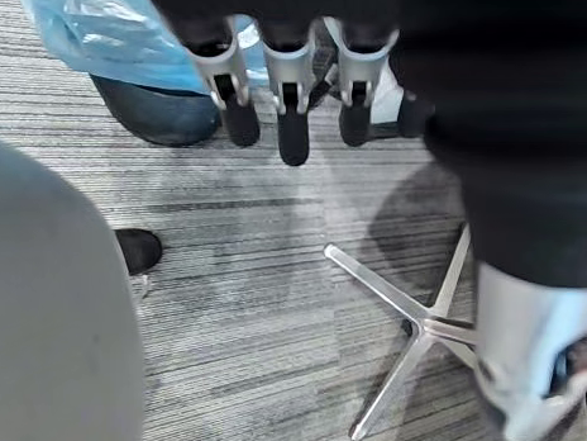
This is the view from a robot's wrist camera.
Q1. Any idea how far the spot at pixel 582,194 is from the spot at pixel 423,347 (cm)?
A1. 67.5 cm.

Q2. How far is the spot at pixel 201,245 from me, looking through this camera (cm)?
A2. 59.8 cm.

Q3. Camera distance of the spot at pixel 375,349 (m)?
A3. 0.682 m.

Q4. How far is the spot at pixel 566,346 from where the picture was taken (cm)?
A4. 6.1 cm.

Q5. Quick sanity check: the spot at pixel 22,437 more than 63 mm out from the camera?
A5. Yes.

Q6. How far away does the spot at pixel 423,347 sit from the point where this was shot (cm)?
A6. 65.3 cm.

